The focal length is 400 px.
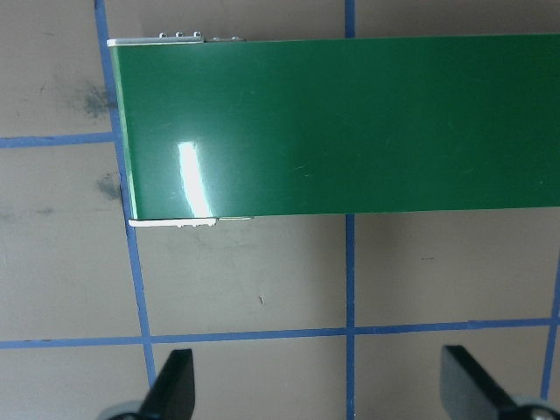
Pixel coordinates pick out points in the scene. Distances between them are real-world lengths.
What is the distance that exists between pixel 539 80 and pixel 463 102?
2.69 inches

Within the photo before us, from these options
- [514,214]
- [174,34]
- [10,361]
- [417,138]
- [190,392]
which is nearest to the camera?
[190,392]

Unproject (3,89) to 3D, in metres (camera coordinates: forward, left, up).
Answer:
(0.409, 0.287, 0.120)

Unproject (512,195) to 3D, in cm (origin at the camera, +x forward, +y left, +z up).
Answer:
(36.9, -20.7, 1.1)

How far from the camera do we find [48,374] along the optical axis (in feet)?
1.600

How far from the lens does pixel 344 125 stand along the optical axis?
35.4cm

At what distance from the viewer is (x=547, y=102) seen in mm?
353

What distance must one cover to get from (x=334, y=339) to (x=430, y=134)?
261mm

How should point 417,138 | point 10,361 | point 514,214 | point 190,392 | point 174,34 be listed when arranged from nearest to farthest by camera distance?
point 190,392, point 417,138, point 174,34, point 514,214, point 10,361

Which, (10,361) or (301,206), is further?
(10,361)

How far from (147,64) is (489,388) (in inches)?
13.05

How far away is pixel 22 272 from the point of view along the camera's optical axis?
0.456m

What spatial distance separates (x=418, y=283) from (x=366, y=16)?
29.2 centimetres

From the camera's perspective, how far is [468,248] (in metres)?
0.453

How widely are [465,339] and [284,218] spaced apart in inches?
10.30

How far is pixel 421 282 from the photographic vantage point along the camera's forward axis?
462mm

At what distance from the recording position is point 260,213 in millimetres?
369

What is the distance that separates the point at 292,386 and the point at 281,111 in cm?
33.4

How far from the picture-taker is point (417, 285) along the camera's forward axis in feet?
1.520

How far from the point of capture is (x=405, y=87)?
1.140ft

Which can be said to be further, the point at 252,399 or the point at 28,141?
the point at 252,399

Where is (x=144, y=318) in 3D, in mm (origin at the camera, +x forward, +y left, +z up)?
(471, 163, -130)

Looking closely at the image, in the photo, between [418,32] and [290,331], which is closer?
[418,32]
